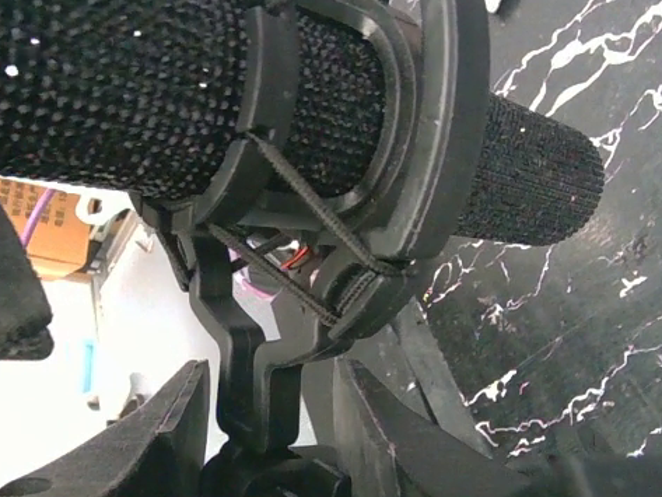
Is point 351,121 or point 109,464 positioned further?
point 351,121

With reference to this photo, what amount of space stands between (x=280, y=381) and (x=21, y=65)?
8.0cm

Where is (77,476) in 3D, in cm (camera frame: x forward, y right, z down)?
(7.1, -3.1, 2.8)

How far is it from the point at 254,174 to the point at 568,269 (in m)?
0.330

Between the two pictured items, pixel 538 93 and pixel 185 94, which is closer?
pixel 185 94

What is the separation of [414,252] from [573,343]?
309 mm

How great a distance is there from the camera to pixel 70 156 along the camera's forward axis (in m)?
0.081

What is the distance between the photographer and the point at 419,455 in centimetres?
8.3

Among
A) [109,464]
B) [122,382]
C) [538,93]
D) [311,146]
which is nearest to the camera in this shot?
[109,464]

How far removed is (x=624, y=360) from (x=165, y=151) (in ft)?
1.071

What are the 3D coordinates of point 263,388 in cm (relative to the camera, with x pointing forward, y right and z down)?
(12.6, -1.4, 3.0)

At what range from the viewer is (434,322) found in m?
0.453

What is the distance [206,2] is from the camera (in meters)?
0.085

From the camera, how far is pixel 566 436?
1.176 ft

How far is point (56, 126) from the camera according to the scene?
7.7 cm

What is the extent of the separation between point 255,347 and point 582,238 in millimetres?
299

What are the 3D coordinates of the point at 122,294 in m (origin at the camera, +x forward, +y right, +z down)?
(0.958, -0.339, 0.075)

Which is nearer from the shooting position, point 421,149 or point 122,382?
point 421,149

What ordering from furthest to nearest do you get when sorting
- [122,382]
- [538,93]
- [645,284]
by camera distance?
[122,382] → [538,93] → [645,284]

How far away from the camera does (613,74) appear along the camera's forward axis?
1.272 feet

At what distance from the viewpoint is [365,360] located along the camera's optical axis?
19.89 inches

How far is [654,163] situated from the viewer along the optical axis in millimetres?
356
